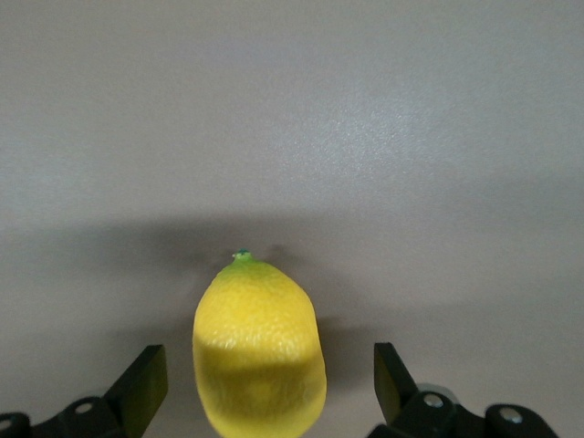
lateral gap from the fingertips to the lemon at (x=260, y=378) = Left: 3 millimeters.
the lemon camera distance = 138 millimeters.
